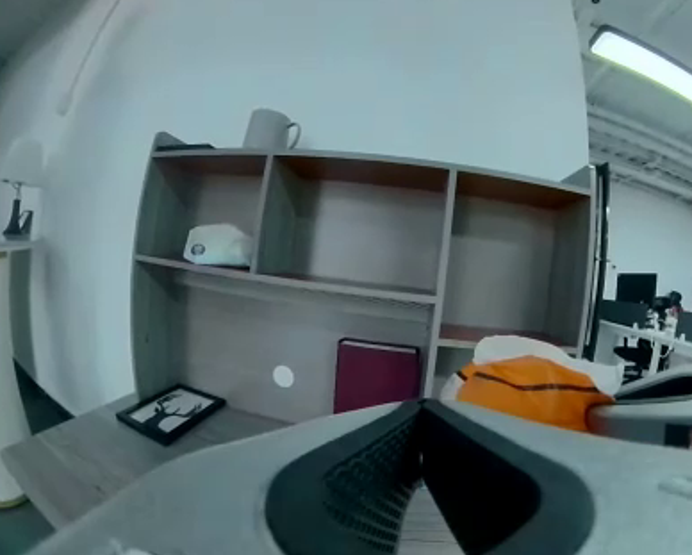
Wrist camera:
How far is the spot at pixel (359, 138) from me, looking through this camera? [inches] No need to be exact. I'd say 21 inches.
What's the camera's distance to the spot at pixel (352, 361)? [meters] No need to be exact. Roughly 0.51 meters from the viewpoint.
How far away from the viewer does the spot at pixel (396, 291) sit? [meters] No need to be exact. Estimated at 0.41 meters.
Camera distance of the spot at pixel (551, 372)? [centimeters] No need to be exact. I'd say 15 centimeters.
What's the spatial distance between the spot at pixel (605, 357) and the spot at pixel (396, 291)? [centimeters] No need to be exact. Estimated: 353 centimeters.
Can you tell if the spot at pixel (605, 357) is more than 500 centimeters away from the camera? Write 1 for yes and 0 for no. 0
